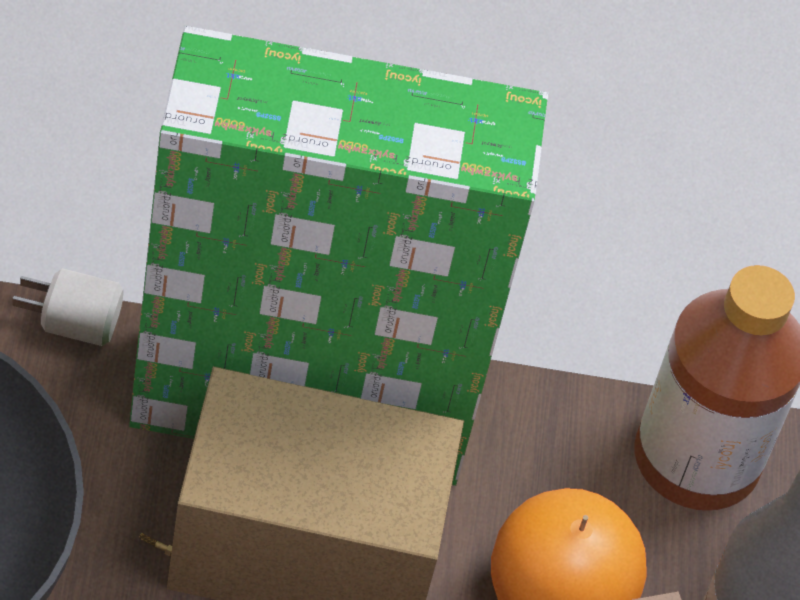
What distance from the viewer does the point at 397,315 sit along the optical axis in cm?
130.7

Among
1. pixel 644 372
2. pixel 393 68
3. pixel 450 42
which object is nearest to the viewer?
pixel 393 68

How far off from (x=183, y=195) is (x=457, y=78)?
128mm

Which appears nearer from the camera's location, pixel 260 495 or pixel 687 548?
pixel 260 495

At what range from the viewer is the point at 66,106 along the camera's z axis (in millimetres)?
2437

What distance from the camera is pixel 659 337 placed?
237.8 cm

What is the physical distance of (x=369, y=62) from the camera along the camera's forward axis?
126.2 cm

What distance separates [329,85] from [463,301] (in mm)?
116

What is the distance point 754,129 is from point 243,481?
1.29m

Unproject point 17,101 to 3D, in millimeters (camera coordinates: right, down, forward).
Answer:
(-317, -164, 2433)

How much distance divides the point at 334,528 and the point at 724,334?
7.90 inches

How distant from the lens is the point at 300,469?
1315 millimetres

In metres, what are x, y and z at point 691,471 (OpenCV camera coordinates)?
(0.139, 0.082, 1.398)

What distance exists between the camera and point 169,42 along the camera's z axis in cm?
249.2

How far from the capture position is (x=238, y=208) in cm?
126.0

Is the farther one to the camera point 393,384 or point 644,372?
point 644,372

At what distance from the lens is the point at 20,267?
2.33 m
